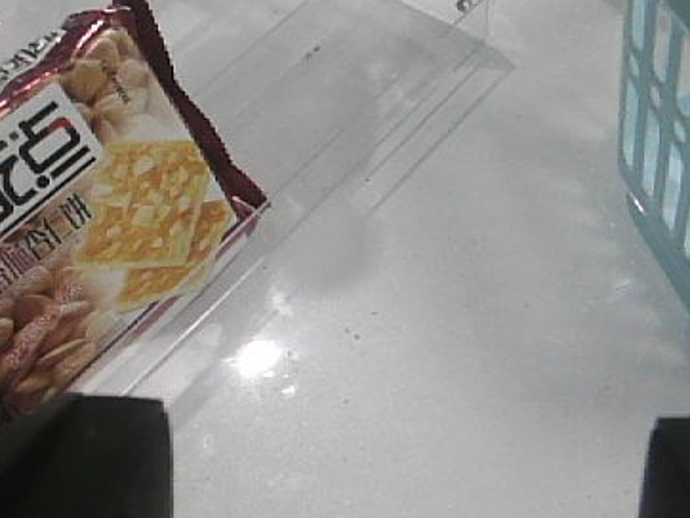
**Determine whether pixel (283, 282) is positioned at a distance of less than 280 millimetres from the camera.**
No.

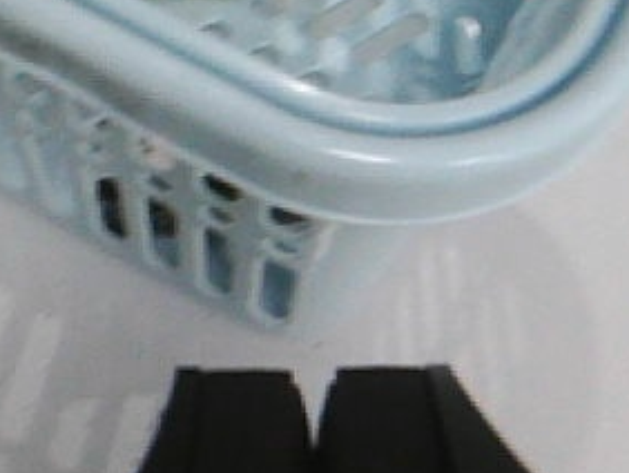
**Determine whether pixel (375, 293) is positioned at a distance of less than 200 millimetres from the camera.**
No.

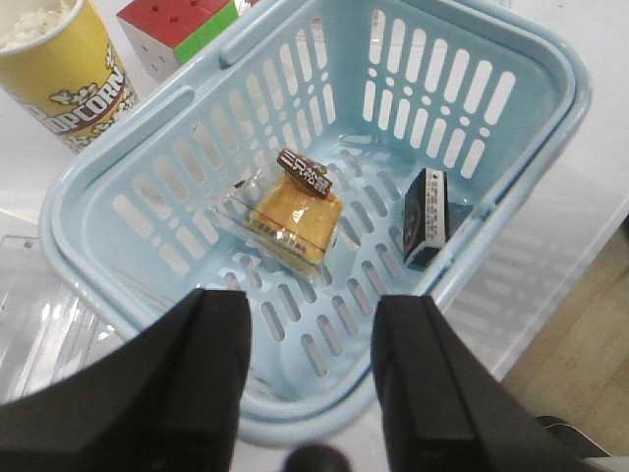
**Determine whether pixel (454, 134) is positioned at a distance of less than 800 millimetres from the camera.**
Yes.

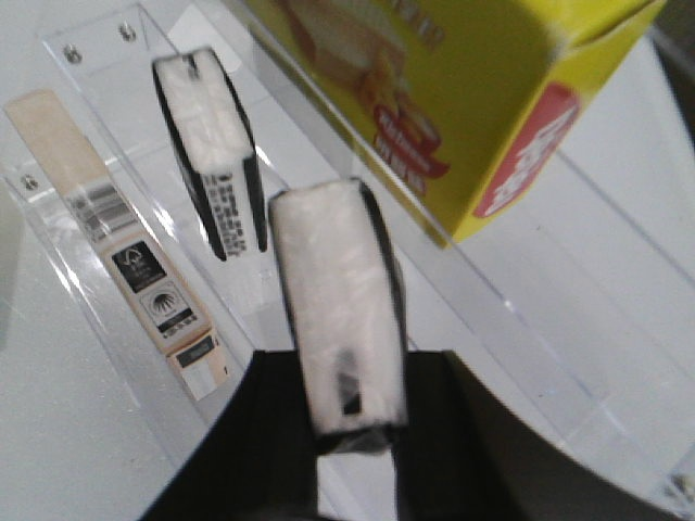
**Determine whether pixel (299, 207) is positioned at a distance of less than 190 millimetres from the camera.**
Yes.

